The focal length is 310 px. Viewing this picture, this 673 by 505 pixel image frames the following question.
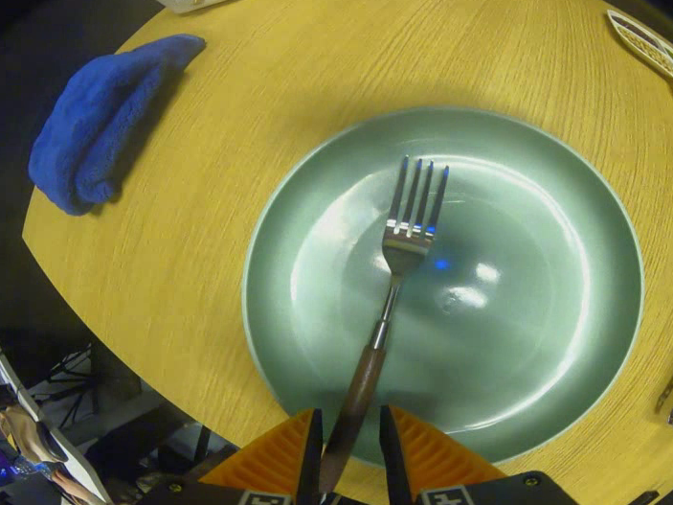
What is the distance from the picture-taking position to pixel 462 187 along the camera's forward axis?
149 millimetres

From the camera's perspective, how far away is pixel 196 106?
21.0 cm

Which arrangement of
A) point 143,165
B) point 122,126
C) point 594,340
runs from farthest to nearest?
point 143,165, point 122,126, point 594,340

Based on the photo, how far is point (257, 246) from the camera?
15.0 centimetres

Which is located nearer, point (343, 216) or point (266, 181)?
point (343, 216)

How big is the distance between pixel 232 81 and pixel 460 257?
22.2 centimetres

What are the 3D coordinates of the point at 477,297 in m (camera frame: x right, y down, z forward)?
(0.071, 0.025, 0.146)

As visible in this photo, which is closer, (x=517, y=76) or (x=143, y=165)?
(x=517, y=76)

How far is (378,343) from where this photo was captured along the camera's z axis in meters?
0.144

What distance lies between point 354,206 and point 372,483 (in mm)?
202

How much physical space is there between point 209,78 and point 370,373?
279mm

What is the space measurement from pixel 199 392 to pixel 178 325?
0.059 m

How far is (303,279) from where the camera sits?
0.538 feet

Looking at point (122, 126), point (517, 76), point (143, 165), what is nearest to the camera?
point (517, 76)

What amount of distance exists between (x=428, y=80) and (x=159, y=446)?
1.209 meters

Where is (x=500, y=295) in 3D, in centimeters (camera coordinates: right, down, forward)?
(8.3, 2.3, 14.3)

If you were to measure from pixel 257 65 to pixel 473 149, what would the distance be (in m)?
0.181

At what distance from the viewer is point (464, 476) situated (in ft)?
0.222

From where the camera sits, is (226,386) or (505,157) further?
(226,386)

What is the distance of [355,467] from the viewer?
15.8 centimetres

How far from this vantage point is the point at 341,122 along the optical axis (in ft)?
0.587

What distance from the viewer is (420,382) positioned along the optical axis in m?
0.147

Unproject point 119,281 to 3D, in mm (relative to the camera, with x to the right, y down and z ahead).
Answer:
(-183, 21, 218)
